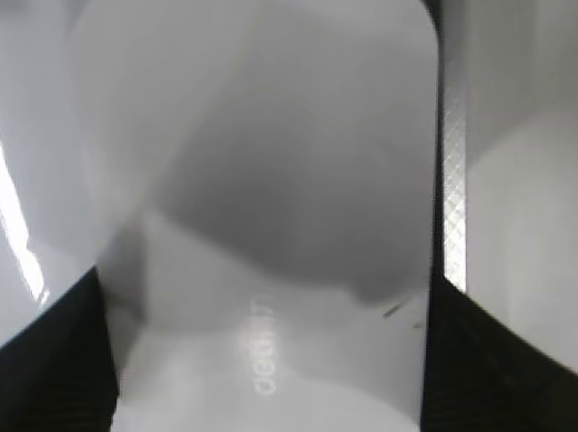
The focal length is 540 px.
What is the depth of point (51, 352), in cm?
8.4
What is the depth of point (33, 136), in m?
0.127
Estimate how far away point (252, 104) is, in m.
0.089
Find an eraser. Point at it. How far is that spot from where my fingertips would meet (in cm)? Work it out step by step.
Where the fingertips would meet: pixel (264, 297), depth ≈ 12.1 cm
Eraser: pixel (267, 160), depth ≈ 9.1 cm
Ahead = object depth − fingertip depth = 9.1 − 12.1 = -3.0 cm
Right of the fingertips ≈ 0.1 cm
Down from the fingertips ≈ -2.9 cm
Distance = √(ahead² + right² + down²) = √((-3.0)² + 0.1² + (-2.9)²) = 4.2 cm
